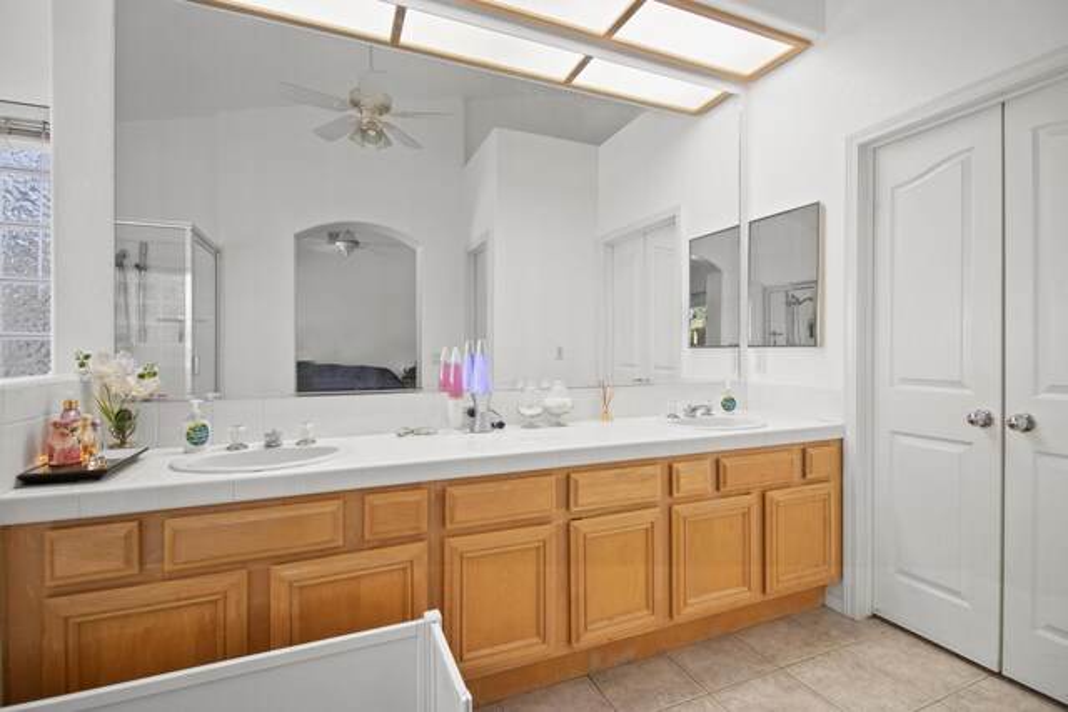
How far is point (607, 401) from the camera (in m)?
2.51
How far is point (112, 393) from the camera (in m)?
1.64
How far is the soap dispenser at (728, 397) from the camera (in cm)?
263.8
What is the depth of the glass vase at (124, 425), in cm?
166.4
